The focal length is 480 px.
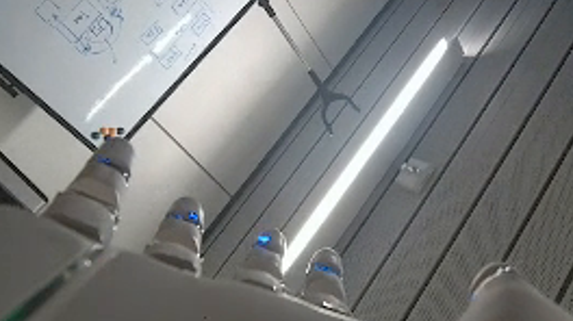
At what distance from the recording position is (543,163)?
177.4 centimetres

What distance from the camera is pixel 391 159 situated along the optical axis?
2360 millimetres

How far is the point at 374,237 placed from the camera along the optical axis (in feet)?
7.174

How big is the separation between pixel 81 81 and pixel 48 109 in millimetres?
169

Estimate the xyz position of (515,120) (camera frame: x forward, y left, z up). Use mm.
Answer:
(1990, -1013, 164)

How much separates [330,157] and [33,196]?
2142mm

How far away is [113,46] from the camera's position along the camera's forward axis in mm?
2324

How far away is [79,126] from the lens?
2327mm

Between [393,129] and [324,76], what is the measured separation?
2.618 ft

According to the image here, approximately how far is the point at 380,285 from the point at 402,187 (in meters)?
0.466

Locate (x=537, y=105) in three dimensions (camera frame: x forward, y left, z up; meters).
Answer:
(1.958, -1.097, 0.225)

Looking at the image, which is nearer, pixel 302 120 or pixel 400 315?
pixel 400 315

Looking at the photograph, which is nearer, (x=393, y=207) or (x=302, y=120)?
(x=393, y=207)

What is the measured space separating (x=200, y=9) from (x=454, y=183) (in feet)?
4.772

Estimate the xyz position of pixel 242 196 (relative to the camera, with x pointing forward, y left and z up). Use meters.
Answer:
(3.115, 0.252, -0.211)

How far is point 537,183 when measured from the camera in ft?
5.721

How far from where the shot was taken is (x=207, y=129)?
9.571ft

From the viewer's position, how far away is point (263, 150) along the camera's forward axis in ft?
10.331

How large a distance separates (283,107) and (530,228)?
1.816 m

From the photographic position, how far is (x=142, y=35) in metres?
2.373
